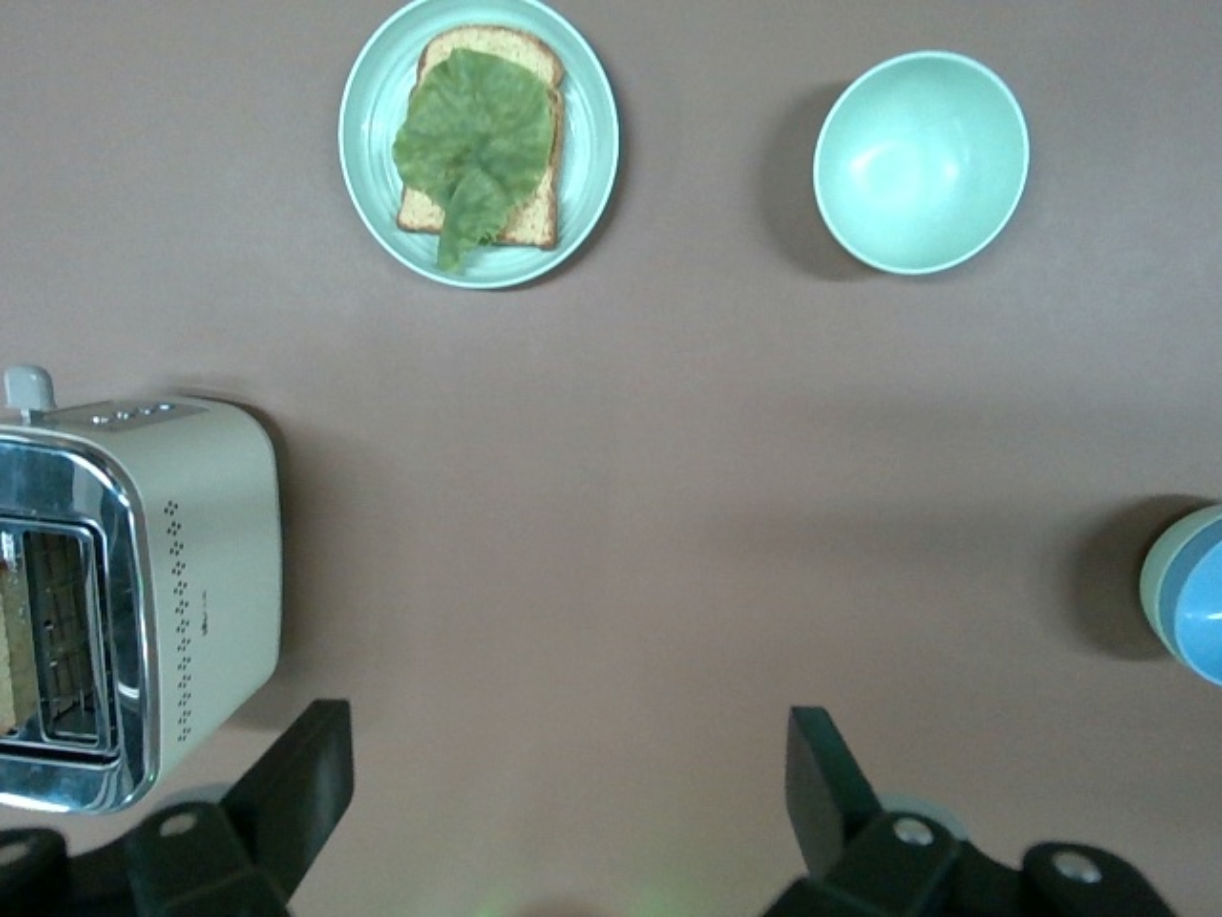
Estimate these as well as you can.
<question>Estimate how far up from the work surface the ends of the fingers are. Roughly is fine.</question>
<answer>42 centimeters</answer>
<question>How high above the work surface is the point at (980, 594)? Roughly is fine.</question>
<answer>0 centimeters</answer>
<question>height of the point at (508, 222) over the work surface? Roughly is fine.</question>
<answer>3 centimeters</answer>
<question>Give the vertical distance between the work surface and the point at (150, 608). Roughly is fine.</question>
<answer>17 centimeters</answer>
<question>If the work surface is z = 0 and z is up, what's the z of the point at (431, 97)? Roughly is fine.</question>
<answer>3 centimeters</answer>
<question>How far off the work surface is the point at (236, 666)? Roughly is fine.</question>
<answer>8 centimeters</answer>
